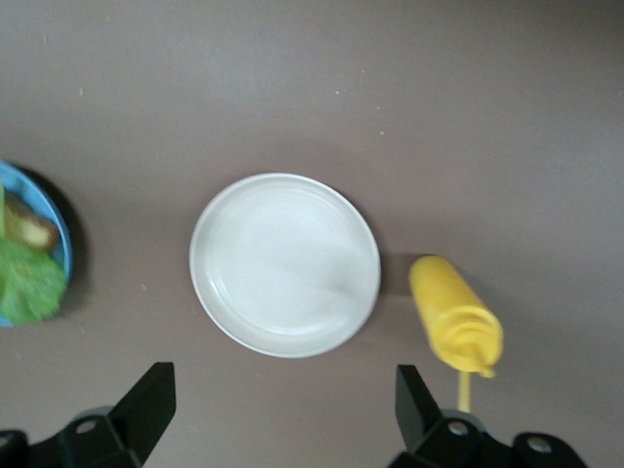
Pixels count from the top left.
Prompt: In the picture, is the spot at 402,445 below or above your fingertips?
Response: In the picture, the spot at 402,445 is below the fingertips.

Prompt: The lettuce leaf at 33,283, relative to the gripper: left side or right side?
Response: That's left.

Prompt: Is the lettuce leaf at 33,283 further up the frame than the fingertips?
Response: Yes.

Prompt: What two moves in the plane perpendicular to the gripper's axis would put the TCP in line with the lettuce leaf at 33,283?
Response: The gripper should go 30.6 cm to the left and 2.5 cm down.

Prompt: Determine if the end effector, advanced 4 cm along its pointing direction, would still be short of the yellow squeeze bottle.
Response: Yes

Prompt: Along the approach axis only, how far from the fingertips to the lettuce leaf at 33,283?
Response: Approximately 26.3 cm.

